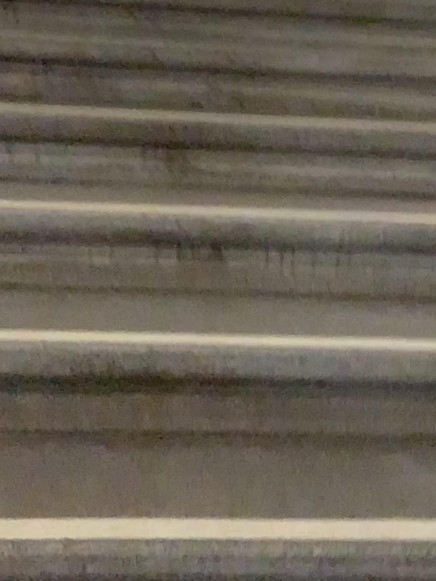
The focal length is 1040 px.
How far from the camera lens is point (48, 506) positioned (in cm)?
134

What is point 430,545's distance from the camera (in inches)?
49.5

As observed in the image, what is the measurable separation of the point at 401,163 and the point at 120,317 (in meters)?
0.77

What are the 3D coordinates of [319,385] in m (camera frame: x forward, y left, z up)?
(1.56, -0.15, -0.14)

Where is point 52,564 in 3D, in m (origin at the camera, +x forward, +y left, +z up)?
(1.26, 0.19, -0.32)

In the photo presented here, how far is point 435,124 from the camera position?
2.26m

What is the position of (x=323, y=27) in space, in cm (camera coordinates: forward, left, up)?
(259, -27, 67)

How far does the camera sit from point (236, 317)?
168 cm

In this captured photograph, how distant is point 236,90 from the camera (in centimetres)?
236

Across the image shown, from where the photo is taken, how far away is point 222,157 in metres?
2.10

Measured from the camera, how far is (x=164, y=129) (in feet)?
7.15

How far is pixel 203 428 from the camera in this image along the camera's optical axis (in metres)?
1.57

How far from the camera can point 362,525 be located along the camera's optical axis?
50.4 inches
